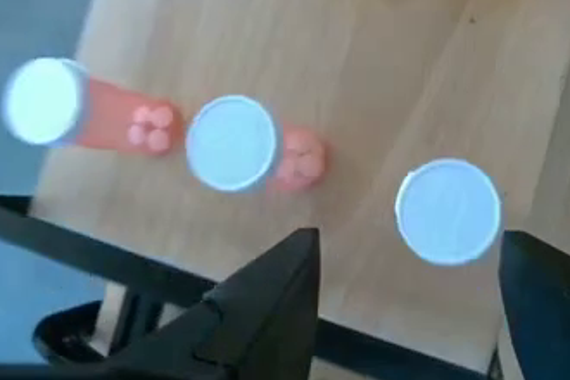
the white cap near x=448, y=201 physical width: 2.6 cm
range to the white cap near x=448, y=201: 14.0 cm
